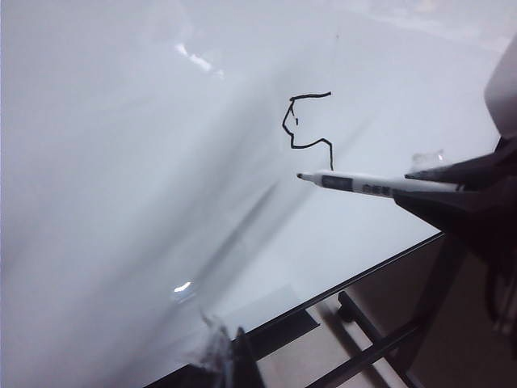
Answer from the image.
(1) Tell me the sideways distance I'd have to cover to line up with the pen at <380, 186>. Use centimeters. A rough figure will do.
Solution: right: 9 cm
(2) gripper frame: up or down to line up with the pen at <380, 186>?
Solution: down
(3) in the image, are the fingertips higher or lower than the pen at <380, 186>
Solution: lower
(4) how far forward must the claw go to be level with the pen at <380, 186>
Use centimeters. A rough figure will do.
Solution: 17 cm
